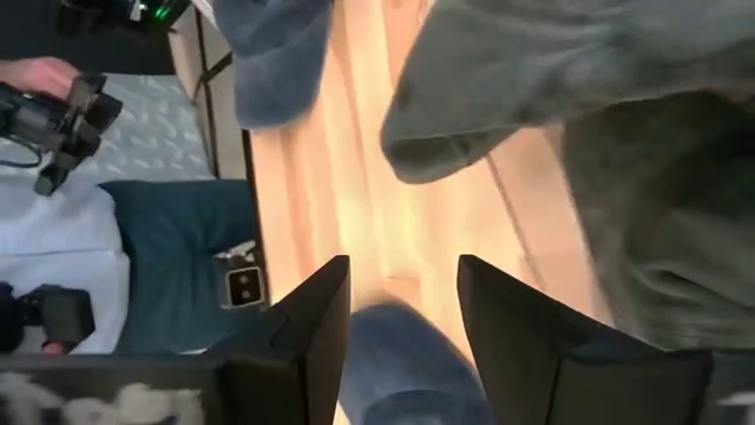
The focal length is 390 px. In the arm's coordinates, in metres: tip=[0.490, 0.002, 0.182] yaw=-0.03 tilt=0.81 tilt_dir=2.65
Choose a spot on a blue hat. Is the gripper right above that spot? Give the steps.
Blue hat: at (274, 30)
Spot straight below the gripper: (589, 236)
Error right in the image ≈ -0.260 m
Error up in the image ≈ 0.185 m
Image right, in the arm's axes = (cos(yaw), sin(yaw)) = (cos(-0.03), sin(-0.03)) = (1.000, -0.030)
Image up, in the arm's axes = (-sin(yaw), cos(yaw)) = (0.030, 1.000)
Move = error right × image right + error up × image up = -0.260 × (1.000, -0.030) + 0.185 × (0.030, 1.000) = (-0.254, 0.193) m
Goal = tip + move = (0.490, 0.002) + (-0.254, 0.193) = (0.236, 0.195) m
Length of the move = √((-0.254)² + 0.193²) = 0.319 m
Lined up (within 0.02 m)? 0.319 ≥ 0.02, so no
